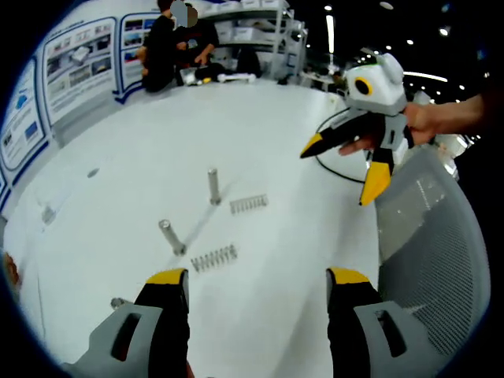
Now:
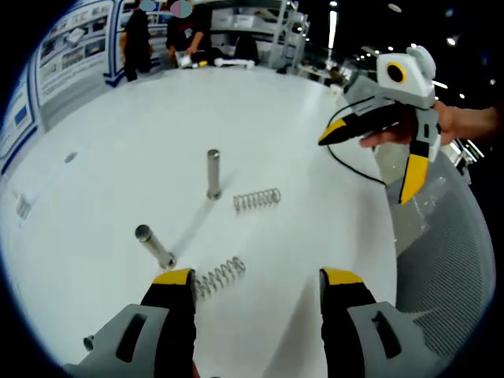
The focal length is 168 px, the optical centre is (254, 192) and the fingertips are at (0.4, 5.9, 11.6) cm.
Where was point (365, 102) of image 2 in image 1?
[341, 114]
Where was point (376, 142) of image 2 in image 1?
[352, 150]
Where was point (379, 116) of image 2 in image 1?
[351, 127]
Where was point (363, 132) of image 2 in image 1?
[339, 143]
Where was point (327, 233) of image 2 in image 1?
[309, 230]
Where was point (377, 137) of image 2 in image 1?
[353, 146]
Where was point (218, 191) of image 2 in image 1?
[219, 198]
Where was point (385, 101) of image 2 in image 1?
[358, 112]
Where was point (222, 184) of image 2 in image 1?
[221, 193]
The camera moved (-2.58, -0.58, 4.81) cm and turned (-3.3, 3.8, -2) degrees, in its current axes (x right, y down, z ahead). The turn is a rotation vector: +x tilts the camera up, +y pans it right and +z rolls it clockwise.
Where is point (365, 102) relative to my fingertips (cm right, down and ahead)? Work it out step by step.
Same point in image 1: (341, 114)
Lens distortion: too large to triangulate
Depth ≈ 17.7 cm
Right of the camera ≈ 15.9 cm
Down from the camera ≈ -13.0 cm
Offset = (right, down, depth) − fingertips = (15.9, -13.0, 17.7) − (0.4, 5.9, 11.6) = (15.5, -18.9, 6.1) cm
Would the fingertips close on that exact spot? no
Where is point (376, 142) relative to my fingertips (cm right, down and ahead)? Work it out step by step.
Same point in image 1: (352, 150)
Lens distortion: too large to triangulate
Depth ≈ 17.9 cm
Right of the camera ≈ 16.7 cm
Down from the camera ≈ -6.9 cm
Offset = (right, down, depth) − fingertips = (16.7, -6.9, 17.9) − (0.4, 5.9, 11.6) = (16.3, -12.8, 6.3) cm
Would the fingertips close on that exact spot? no
